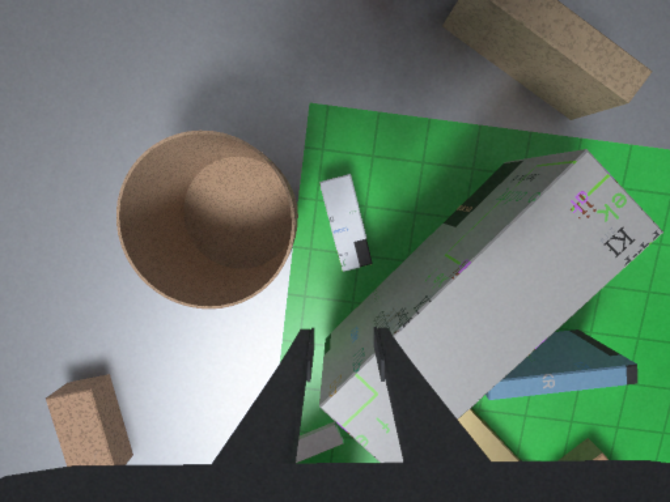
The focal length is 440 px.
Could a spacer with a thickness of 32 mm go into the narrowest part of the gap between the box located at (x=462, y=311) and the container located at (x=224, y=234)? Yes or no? Yes.
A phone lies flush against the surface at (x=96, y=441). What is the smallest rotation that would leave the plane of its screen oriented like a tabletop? Around 0°.
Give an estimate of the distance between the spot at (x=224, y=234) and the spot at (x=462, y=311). Around 143 mm.
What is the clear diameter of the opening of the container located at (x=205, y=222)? Around 74 mm.
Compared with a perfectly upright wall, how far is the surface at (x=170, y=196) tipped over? Around 5°.
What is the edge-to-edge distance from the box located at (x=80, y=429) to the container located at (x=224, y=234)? Around 96 mm.
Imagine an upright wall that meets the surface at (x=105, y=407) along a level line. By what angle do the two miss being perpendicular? Around 90°.
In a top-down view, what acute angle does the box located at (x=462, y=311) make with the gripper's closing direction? Around 45°.
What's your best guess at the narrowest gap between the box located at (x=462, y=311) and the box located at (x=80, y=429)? Around 136 mm.
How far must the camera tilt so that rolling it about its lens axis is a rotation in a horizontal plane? Around 8°.
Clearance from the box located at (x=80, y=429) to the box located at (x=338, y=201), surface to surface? Around 159 mm.
